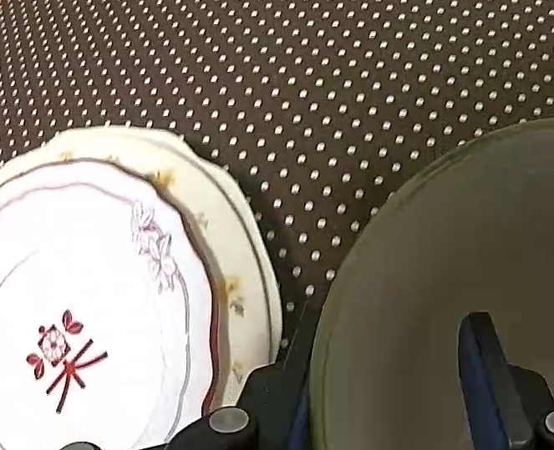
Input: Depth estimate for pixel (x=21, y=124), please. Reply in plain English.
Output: Around 32.9 centimetres.
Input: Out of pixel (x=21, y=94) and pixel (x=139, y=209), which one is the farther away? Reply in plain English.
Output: Probably pixel (x=21, y=94).
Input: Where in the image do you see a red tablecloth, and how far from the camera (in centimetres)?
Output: I can't see the red tablecloth here.
